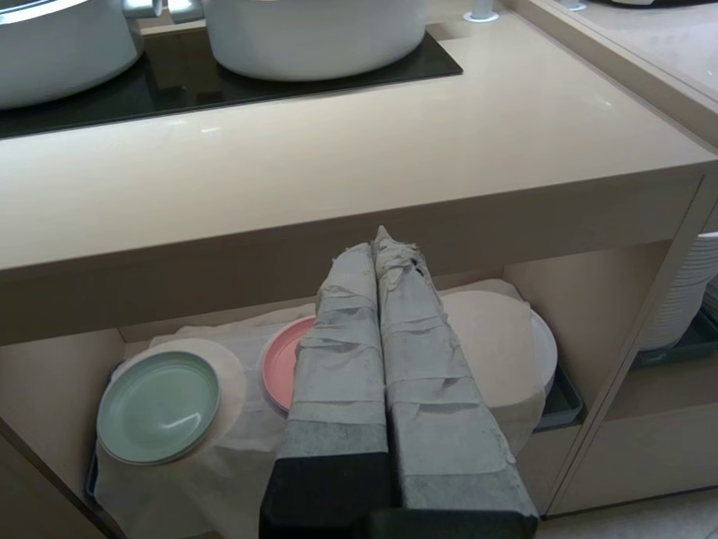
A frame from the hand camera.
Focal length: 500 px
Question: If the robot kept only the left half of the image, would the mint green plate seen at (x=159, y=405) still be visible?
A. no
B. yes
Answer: B.

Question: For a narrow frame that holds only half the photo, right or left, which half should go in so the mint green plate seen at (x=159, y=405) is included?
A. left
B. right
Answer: A.

